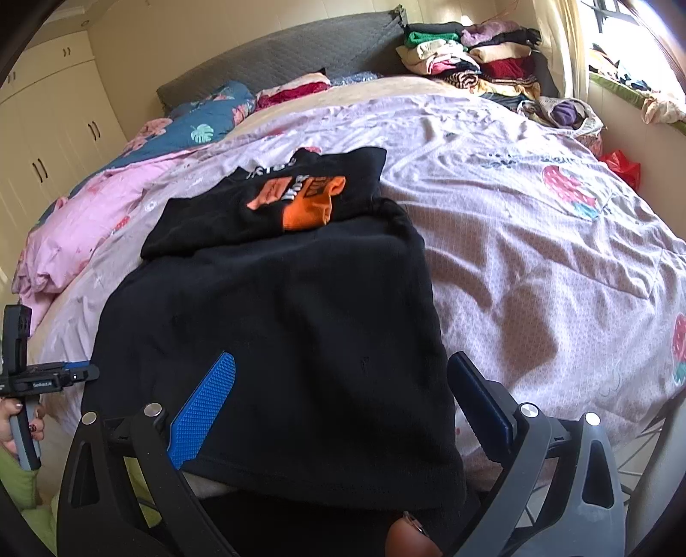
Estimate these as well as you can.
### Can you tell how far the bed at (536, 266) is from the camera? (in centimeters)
Approximately 17 cm.

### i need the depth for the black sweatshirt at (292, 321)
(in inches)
8 in or so.

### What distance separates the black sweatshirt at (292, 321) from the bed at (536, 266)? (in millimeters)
They're about 199 mm apart.

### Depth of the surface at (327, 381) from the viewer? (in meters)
Estimated at 0.16 m.

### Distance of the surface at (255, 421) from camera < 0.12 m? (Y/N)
N

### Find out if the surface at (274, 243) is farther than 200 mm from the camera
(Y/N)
Y

